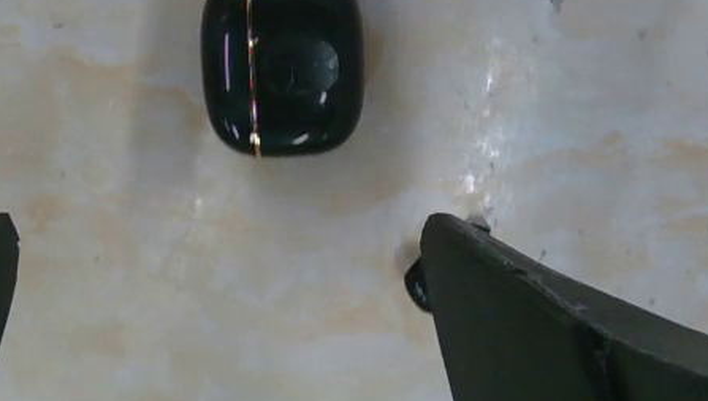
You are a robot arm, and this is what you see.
<question>Which of the spot at pixel (x=683, y=385) or the spot at pixel (x=30, y=349) is the shorter distance from the camera? Use a full sentence.</question>
<answer>In the depth comparison of the spot at pixel (x=683, y=385) and the spot at pixel (x=30, y=349), the closer one is the spot at pixel (x=683, y=385).</answer>
<question>Which of the spot at pixel (x=396, y=309) or the spot at pixel (x=653, y=400) is the shorter distance from the camera? Use a full sentence.</question>
<answer>In the depth comparison of the spot at pixel (x=396, y=309) and the spot at pixel (x=653, y=400), the closer one is the spot at pixel (x=653, y=400).</answer>
<question>Which of the spot at pixel (x=678, y=357) or the spot at pixel (x=704, y=38) is the shorter distance from the camera? Use a full sentence.</question>
<answer>In the depth comparison of the spot at pixel (x=678, y=357) and the spot at pixel (x=704, y=38), the closer one is the spot at pixel (x=678, y=357).</answer>
<question>What depth would a depth sensor at the camera report for the spot at pixel (x=57, y=387)? (in centimeters) A rough figure will do. Use a full sentence.</question>
<answer>The camera is separated from the spot at pixel (x=57, y=387) by 23 centimetres.</answer>
<question>How far are the spot at pixel (x=683, y=385) and the spot at pixel (x=30, y=349) from each other? (in centimeters) A rough figure will do. Use a full sentence.</question>
<answer>Measured in 3D, the distance from the spot at pixel (x=683, y=385) to the spot at pixel (x=30, y=349) is 21 centimetres.</answer>
<question>How far are the spot at pixel (x=678, y=357) and the spot at pixel (x=396, y=309) from each other? (in centimeters) A rough figure will do. Reply in plain English.</question>
<answer>Straight-line distance, the spot at pixel (x=678, y=357) to the spot at pixel (x=396, y=309): 15 centimetres.</answer>
